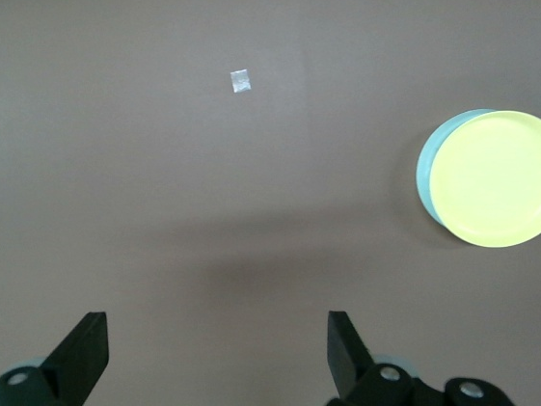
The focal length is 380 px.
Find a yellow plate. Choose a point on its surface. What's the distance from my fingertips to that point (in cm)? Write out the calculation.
Where the fingertips would meet: pixel (217, 320), depth ≈ 16.4 cm
Yellow plate: pixel (487, 184), depth ≈ 50.1 cm
Forward = object depth - fingertip depth = 50.1 - 16.4 = 33.7 cm
Right of the fingertips ≈ 34.3 cm
Down from the fingertips ≈ -5.4 cm
Total distance = √(forward² + right² + down²) = √(33.7² + 34.3² + (-5.4)²) = 48.4 cm
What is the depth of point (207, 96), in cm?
54.0
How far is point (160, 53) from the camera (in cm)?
53.7
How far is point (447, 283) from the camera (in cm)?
54.8
